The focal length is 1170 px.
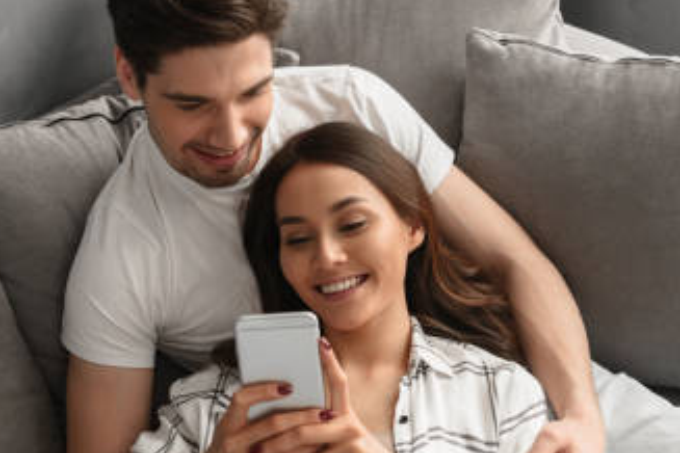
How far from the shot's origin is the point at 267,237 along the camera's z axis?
1.55 m

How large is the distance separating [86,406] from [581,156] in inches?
30.8

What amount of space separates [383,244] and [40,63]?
0.80m

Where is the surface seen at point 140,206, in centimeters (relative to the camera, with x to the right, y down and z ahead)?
(-27, -3, 158)

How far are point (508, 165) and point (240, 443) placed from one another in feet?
2.31

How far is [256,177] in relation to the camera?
157 centimetres

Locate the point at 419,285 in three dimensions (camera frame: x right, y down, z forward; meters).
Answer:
(0.11, 0.08, 1.62)

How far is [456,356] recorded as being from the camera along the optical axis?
1550 mm

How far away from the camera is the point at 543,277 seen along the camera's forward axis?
1.68 meters

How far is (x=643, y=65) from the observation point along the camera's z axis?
1763 mm

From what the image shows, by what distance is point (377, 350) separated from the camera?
1518 millimetres

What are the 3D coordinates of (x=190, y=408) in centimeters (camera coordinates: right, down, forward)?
(-19, 23, 149)

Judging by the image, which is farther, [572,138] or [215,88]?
[572,138]

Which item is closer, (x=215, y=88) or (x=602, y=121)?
(x=215, y=88)

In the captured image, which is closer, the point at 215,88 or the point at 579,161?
the point at 215,88

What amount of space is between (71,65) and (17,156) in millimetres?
408

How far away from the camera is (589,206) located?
1.71m

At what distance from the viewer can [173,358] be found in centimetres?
166

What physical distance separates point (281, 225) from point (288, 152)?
4.1 inches

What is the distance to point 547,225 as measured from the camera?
175cm

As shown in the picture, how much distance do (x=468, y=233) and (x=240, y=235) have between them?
337 mm
